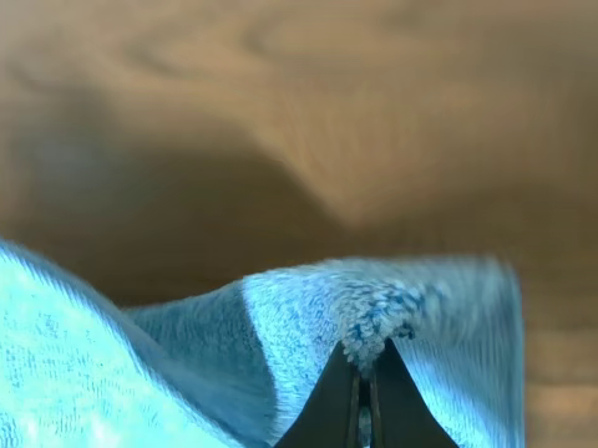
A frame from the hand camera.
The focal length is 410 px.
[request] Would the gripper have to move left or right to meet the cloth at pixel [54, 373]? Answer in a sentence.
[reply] To reach the cloth, the hand has to go left.
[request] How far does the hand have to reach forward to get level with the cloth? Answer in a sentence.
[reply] In the gripper's forward direction, the gap from the tips to the cloth measures 2.8 inches.
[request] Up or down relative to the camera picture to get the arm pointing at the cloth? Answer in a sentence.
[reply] For the fingers to point right at the cloth, the wrist-cam view says move down.
